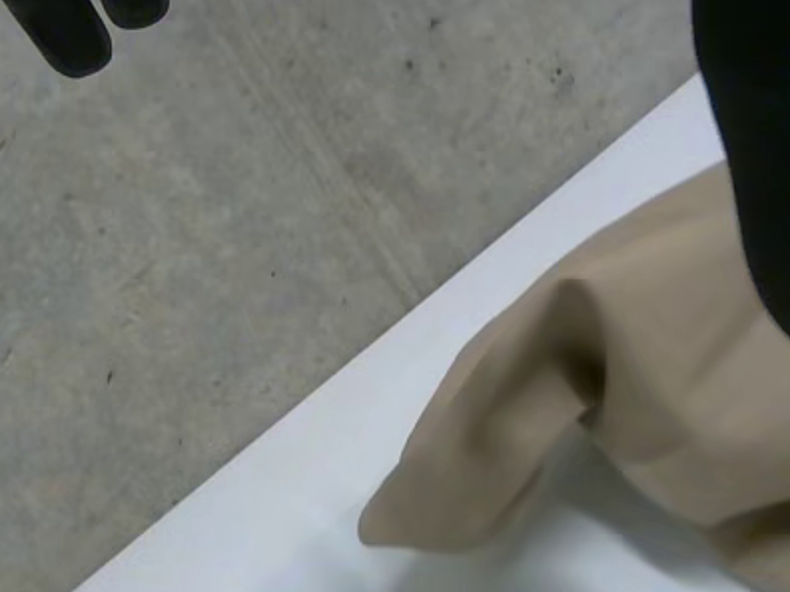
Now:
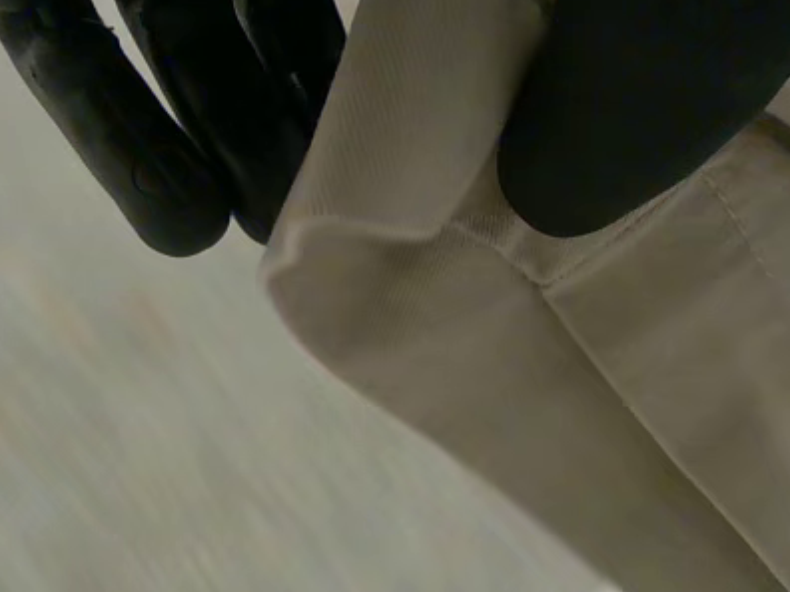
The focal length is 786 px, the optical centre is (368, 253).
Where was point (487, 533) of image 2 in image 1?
[197, 284]
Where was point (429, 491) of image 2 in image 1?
[127, 236]
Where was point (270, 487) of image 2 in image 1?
out of view
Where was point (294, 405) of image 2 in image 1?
out of view
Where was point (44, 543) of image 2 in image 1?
out of view
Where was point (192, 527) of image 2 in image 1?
out of view
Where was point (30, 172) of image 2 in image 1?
out of view
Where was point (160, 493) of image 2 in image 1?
out of view
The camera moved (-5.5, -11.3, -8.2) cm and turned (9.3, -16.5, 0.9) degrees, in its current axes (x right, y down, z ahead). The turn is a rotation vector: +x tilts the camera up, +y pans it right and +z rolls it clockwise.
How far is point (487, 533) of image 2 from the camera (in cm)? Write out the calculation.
Match in image 1: (197, 284)
Lens distortion: small
Corrected for the turn = (197, 284) rotated by (-9.3, 16.5, -0.9) degrees = (427, 414)
Parallax in y = 414 - 533 = -119 px
Pixels from centre = 414 - 253 = 161 px
Depth = (focal length * move down - pixels from centre * move ahead) / parallax = (786 * (-11.3) - 161 * (-8.2)) / (-119) = (-8881.8 - (-1320.2)) / (-119) = -7561.6 / (-119) = 63.5 cm
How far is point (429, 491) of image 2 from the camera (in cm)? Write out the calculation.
Match in image 1: (127, 236)
Lens distortion: small
Corrected for the turn = (127, 236) rotated by (-9.3, 16.5, -0.9) degrees = (361, 365)
Parallax in y = 365 - 491 = -126 px
Pixels from centre = 365 - 253 = 112 px
Depth = (focal length * move down - pixels from centre * move ahead) / parallax = (786 * (-11.3) - 112 * (-8.2)) / (-126) = (-8881.8 - (-918.4)) / (-126) = -7963.4 / (-126) = 63.2 cm
